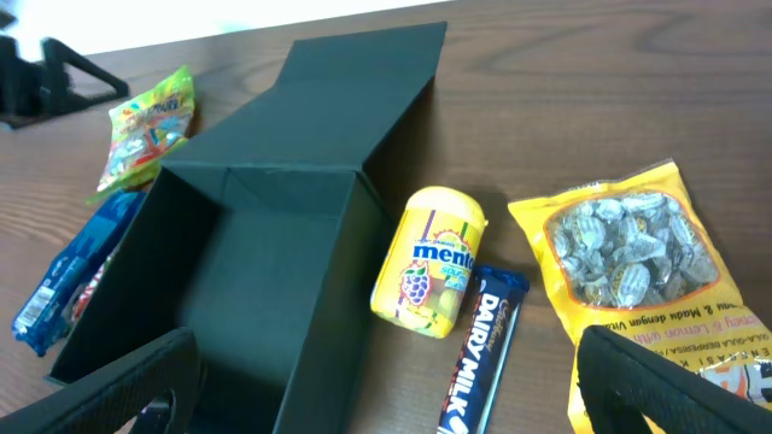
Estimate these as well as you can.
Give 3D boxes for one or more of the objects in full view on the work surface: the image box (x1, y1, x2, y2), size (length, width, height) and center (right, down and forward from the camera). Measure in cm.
yellow mentos container: [370, 187, 486, 338], [9.2, 4.9, 5.8], [3.4, 3.5, 26.7] cm

